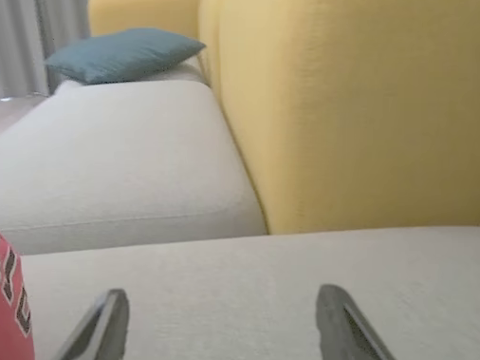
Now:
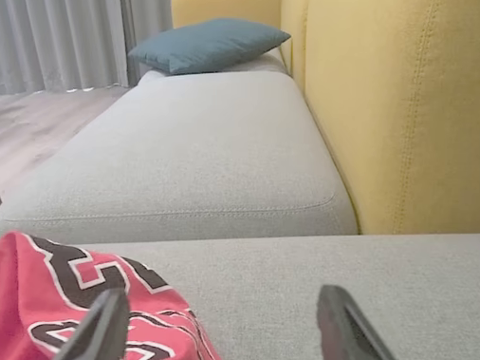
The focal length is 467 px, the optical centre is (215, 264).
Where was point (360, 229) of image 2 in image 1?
[267, 229]
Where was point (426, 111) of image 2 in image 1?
[314, 118]
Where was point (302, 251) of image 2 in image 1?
[202, 253]
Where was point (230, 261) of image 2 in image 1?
[133, 267]
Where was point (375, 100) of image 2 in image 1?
[271, 108]
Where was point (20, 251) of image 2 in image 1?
moved
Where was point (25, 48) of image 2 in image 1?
out of view
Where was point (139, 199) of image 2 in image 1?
[49, 210]
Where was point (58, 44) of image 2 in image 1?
out of view
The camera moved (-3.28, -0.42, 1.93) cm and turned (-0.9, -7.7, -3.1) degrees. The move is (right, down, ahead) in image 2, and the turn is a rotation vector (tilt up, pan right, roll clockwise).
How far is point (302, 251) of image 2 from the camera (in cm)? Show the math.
Match in image 1: (202, 253)
Lens distortion: small
With the camera's turn undone = (202, 253) rotated by (0.9, 7.7, 3.1) degrees = (266, 247)
Shift in x = 266 - 302 = -36 px
Pixels from centre = 266 - 215 = 51 px
Depth = (focal length · move right - pixels from centre · move ahead) / shift = (467 · (-3.28) - 51 · 1.93) / (-36) = (-1531.76 - 98.43) / (-36) = -1630.19 / (-36) = 45.3 cm
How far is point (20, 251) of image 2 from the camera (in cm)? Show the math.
Match in image 1: it moved, so can't triangulate
Depth by eye ≈ 24.0 cm
